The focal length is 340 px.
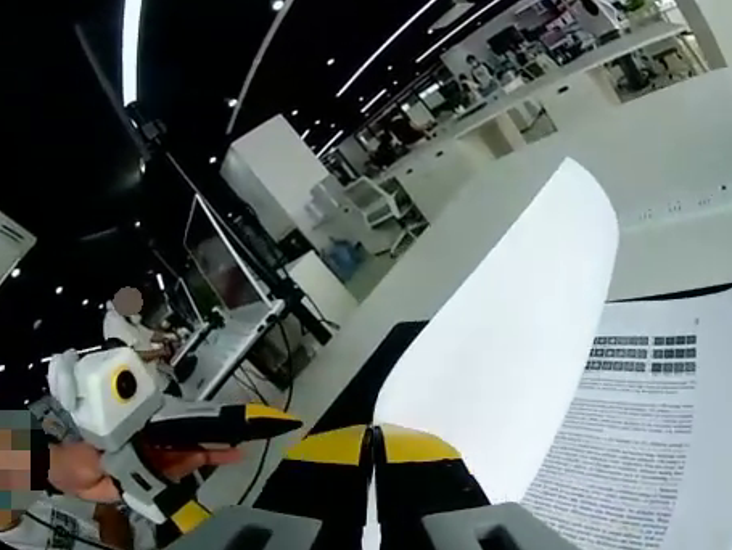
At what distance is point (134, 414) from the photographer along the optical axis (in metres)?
0.199

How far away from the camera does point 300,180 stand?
454.5cm

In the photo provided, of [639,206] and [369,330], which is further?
[369,330]

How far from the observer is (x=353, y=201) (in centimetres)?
358.8

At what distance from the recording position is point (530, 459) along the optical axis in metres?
0.127

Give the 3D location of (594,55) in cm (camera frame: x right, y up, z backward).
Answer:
(173.4, 168.1, -173.2)

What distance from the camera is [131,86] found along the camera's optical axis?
164.0 centimetres

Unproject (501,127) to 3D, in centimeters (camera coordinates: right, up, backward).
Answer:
(128.7, 140.9, -284.5)

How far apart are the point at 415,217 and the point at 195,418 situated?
3334mm

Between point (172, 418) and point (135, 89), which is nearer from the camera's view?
point (172, 418)

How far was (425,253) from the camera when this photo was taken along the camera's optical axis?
733mm

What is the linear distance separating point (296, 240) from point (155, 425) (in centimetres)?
448.3

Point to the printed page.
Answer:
(658, 417)

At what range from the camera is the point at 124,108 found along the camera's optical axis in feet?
1.121

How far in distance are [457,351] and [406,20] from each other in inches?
215.24

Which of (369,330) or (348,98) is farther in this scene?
(348,98)

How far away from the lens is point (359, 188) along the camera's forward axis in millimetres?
3403

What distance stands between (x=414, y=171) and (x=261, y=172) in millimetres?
2423

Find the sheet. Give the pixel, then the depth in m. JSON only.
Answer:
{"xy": [522, 314], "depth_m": 0.148}
